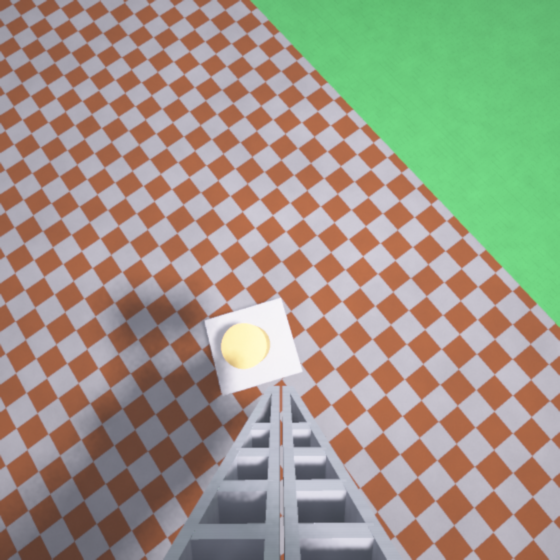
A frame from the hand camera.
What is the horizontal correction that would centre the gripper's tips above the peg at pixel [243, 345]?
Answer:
roughly 1.3 in
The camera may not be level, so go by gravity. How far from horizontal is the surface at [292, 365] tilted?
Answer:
roughly 0°
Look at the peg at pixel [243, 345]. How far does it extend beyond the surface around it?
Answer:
roughly 1.6 in
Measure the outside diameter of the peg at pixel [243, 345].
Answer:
roughly 1.2 in
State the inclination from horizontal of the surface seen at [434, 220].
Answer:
roughly 0°
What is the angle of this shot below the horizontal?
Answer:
roughly 79°
